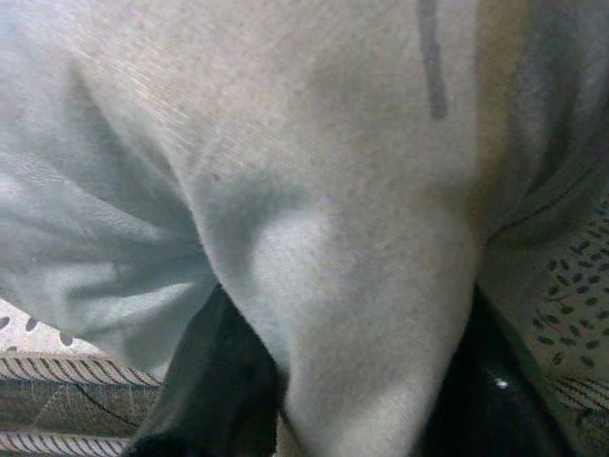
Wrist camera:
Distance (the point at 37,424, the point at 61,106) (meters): 0.180
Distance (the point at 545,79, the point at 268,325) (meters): 0.057
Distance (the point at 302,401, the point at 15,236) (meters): 0.082
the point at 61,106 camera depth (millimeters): 64
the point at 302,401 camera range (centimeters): 6.1
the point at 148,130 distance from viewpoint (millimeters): 58
